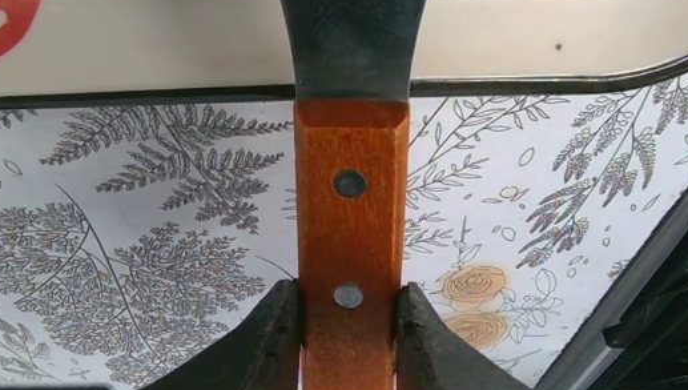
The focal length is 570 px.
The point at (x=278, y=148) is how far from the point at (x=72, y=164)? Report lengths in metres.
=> 0.063 metres
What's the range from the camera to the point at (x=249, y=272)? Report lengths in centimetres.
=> 22.2 centimetres
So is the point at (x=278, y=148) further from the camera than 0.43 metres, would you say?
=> nope
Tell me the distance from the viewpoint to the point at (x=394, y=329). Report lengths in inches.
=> 5.2 inches
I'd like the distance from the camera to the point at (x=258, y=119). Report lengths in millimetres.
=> 165 millimetres
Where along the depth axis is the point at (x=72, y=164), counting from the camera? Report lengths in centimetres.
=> 17.6 centimetres
